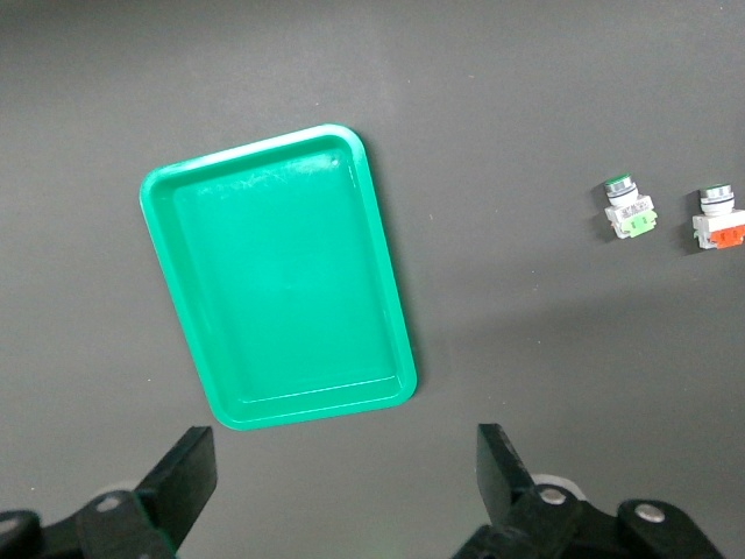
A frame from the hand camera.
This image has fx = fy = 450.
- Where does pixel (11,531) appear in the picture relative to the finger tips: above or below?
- below
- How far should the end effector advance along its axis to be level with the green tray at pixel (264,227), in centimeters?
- ~37.8 cm
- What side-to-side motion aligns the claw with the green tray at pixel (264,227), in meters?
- left 0.122 m
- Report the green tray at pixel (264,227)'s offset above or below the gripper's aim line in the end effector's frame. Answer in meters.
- up 0.097 m
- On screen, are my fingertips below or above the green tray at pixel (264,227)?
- below
